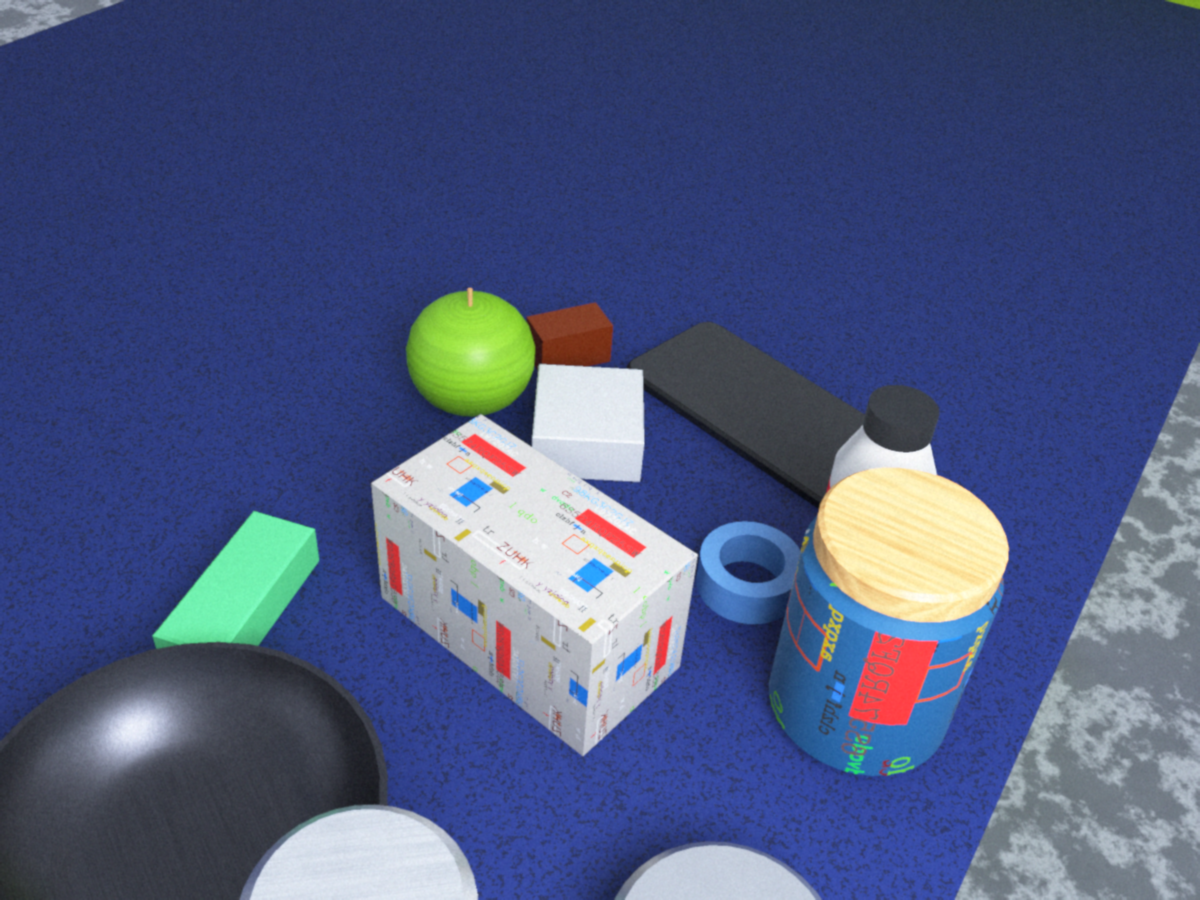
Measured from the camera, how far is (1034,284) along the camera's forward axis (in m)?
0.814

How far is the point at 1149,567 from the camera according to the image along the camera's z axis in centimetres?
188.5

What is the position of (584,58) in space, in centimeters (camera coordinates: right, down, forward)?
(-1.3, -34.0, 104.5)

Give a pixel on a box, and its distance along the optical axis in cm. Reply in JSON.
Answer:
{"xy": [591, 420], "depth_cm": 63.6}

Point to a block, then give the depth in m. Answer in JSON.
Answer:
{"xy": [244, 585], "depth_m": 0.542}

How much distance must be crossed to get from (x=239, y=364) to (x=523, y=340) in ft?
0.576

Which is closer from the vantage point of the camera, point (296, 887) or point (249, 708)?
point (296, 887)

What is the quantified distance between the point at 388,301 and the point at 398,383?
8.3 centimetres

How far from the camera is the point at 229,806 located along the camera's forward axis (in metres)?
0.481

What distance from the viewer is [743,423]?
0.673m

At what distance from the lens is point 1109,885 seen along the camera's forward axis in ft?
4.824

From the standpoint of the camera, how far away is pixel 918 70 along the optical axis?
1066mm

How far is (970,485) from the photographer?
0.657 meters

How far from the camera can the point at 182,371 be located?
691mm

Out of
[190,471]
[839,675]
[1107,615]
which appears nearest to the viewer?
[839,675]

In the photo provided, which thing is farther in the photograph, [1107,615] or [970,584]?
[1107,615]

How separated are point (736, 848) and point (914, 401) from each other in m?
0.201

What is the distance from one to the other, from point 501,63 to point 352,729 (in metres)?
0.703

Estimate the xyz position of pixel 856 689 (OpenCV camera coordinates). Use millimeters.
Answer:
(101, 94, 474)
